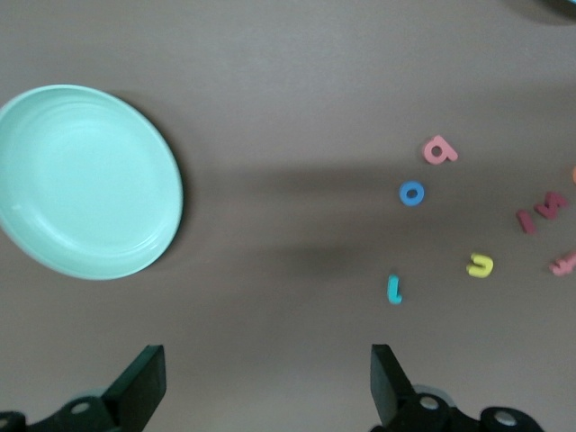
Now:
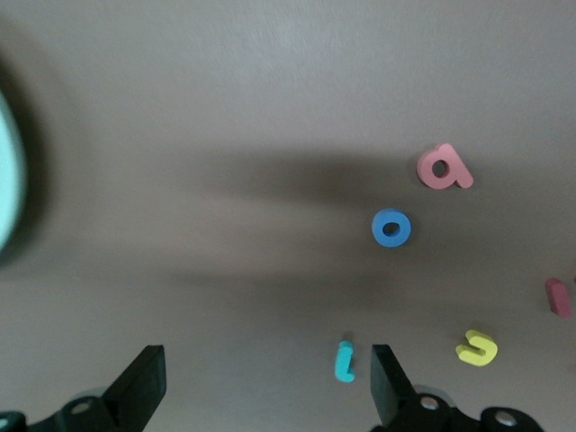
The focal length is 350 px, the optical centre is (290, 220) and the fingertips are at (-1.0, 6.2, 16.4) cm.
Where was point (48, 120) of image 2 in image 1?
[189, 159]
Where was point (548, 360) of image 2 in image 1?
[528, 265]
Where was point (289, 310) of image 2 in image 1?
[352, 259]
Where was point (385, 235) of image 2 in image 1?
[408, 198]
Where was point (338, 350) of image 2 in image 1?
[388, 282]
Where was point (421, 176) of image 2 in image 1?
[425, 158]
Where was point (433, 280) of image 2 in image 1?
[443, 223]
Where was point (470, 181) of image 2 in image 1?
[455, 156]
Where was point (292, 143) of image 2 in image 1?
[343, 150]
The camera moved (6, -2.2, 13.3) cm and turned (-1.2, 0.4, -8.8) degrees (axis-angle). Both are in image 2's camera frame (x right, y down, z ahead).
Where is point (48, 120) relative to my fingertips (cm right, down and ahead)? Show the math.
In image 1: (189, 159)
Lens distortion: small
With the camera's turn undone = (189, 159) rotated by (1.2, -0.4, 8.8) degrees = (197, 136)
Shift in x = 197 - 48 = 149 px
Pixels from centre = 197 - 290 = -93 px
Depth = (focal length × move right - pixels from centre × move ahead) / shift = (350 × 6 - (-93) × 13.3) / 149 = (2100 - (-1236.9)) / 149 = 3336.9 / 149 = 22.4 cm
Right of the camera ≈ -15.7 cm
Down from the camera ≈ -6.5 cm
Offset = (right, down, depth) - fingertips = (-15.7, -6.5, 22.4) - (-1.0, 6.2, 16.4) = (-14.7, -12.7, 6.0) cm
If I closed now, would that point be between the fingertips? no
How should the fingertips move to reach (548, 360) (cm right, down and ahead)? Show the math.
In image 1: (528, 265)
Lens distortion: small
With the camera's turn undone = (528, 265) rotated by (1.2, -0.4, 8.8) degrees = (515, 293)
Shift in y = 293 - 360 = -67 px
Pixels from centre = 293 - 220 = 73 px
Depth = (focal length × move down - pixels from centre × move ahead) / shift = (350 × (-2.2) - 73 × 13.3) / (-67) = (-770 - 970.9) / (-67) = -1740.9 / (-67) = 26.0 cm
Right of the camera ≈ 19.4 cm
Down from the camera ≈ 10.6 cm
Offset = (right, down, depth) - fingertips = (19.4, 10.6, 26.0) - (-1.0, 6.2, 16.4) = (20.4, 4.4, 9.6) cm
If I closed now, would that point be between the fingertips? no
